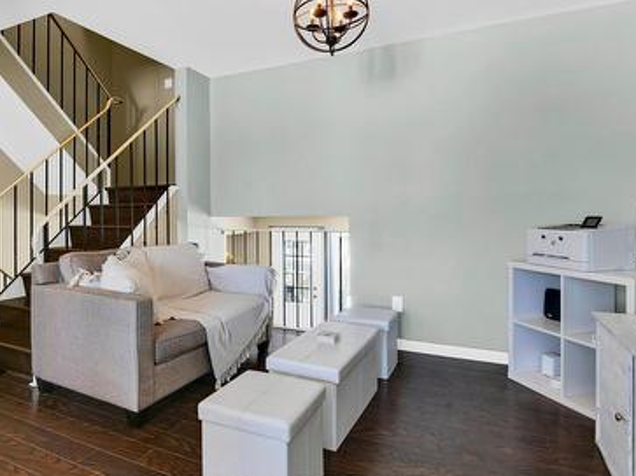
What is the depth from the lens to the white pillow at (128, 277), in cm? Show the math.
Edges: (99, 279), (148, 279)
Real span parallel to the image plane ≈ 27.9 cm
Apparent span = 148 - 99 = 49 px
Focal length ≈ 420 px
Distance = focal length × real span / apparent span = 420 × 27.9 / 49 = 239.1 cm
